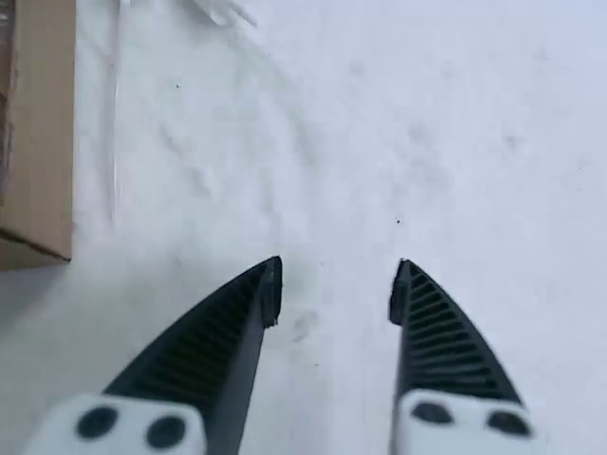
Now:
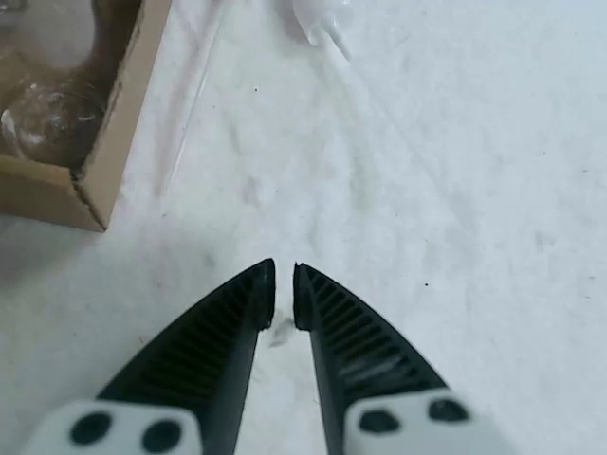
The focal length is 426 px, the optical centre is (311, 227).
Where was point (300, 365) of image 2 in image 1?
[293, 336]
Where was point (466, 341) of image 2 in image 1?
[453, 267]
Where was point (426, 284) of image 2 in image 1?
[398, 221]
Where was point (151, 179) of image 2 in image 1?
[100, 205]
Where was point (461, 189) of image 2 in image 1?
[411, 120]
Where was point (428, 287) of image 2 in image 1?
[400, 223]
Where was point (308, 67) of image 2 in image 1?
[223, 48]
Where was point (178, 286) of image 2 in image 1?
[155, 297]
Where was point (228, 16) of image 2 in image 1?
[129, 24]
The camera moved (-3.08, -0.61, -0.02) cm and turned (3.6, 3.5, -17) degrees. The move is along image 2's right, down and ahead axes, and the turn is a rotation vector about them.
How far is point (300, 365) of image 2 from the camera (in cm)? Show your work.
In image 1: (293, 336)
Lens distortion: small
Corrected for the turn = (293, 336) rotated by (-3.6, -3.5, 17) degrees = (231, 351)
Disparity in x = 231 - 300 = -69 px
Pixels from centre = 231 - 311 = -80 px
Depth = (focal length × move right - pixels from centre × move ahead) / disparity = (426 × (-3.08) - (-80) × (-0.02)) / (-69) = (-1312.08 - 1.6) / (-69) = -1313.68 / (-69) = 19.0 cm
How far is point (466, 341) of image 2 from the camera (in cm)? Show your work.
In image 1: (453, 267)
Lens distortion: small
Corrected for the turn = (453, 267) rotated by (-3.6, -3.5, 17) degrees = (405, 329)
Disparity in x = 405 - 466 = -61 px
Pixels from centre = 405 - 311 = 94 px
Depth = (focal length × move right - pixels from centre × move ahead) / disparity = (426 × (-3.08) - 94 × (-0.02)) / (-61) = (-1312.08 - (-1.88)) / (-61) = -1310.2 / (-61) = 21.5 cm
